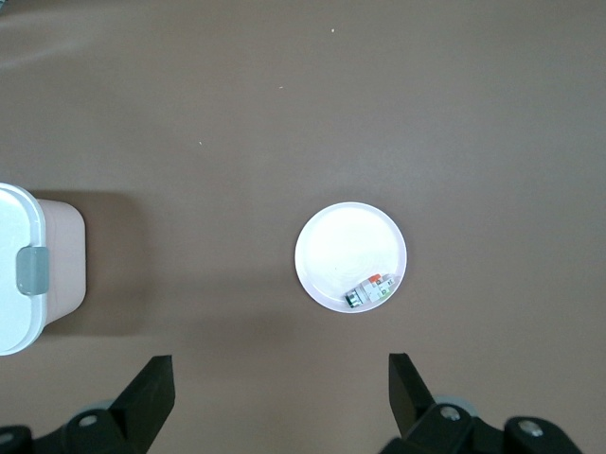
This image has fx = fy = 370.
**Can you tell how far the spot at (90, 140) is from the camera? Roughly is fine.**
64 cm

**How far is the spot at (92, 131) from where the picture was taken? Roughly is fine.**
64 cm

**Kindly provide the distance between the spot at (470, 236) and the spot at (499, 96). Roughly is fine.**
24 cm

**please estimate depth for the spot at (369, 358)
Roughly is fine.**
63 cm

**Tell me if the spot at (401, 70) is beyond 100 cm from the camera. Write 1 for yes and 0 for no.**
0

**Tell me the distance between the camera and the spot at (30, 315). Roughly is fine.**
49 cm

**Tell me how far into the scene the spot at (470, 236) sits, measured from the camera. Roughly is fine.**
61 cm

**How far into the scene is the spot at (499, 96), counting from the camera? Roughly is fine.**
60 cm

